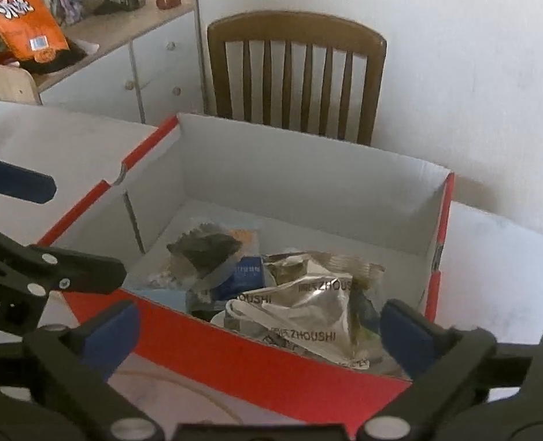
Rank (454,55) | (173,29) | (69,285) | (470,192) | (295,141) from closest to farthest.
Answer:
(69,285), (295,141), (454,55), (173,29), (470,192)

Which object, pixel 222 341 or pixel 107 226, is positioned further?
pixel 107 226

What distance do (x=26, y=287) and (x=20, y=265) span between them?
0.018 metres

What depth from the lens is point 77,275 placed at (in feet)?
0.563

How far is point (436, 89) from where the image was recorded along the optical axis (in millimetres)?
1026

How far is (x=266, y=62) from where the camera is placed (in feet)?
3.605

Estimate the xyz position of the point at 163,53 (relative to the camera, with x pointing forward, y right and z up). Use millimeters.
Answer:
(1064, -286, 445)

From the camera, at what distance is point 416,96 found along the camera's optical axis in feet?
3.489

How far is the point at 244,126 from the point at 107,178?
0.140 meters

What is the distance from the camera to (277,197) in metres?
0.450

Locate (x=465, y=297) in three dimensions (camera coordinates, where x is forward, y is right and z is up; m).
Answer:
(0.386, 0.189, -0.076)

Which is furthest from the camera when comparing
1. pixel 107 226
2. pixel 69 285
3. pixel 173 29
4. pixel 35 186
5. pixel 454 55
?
pixel 173 29

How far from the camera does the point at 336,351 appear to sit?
289 mm

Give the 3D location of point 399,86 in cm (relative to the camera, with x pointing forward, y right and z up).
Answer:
(106.6, 34.1, 35.0)

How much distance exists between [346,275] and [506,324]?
19.3 cm

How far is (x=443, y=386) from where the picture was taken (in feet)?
0.225

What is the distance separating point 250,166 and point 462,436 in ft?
1.300

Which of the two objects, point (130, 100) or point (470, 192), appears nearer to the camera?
point (130, 100)

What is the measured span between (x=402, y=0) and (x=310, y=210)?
75.3 centimetres

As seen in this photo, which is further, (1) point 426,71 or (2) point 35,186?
(1) point 426,71

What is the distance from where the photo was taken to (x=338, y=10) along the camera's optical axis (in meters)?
0.996

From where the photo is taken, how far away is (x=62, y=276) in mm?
161

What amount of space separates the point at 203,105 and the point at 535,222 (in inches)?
43.51
